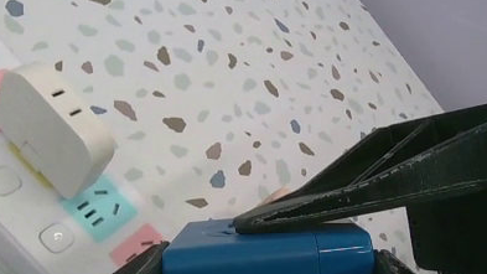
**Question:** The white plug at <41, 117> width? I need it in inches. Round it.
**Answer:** 3 in.

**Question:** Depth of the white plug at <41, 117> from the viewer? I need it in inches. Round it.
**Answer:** 9 in.

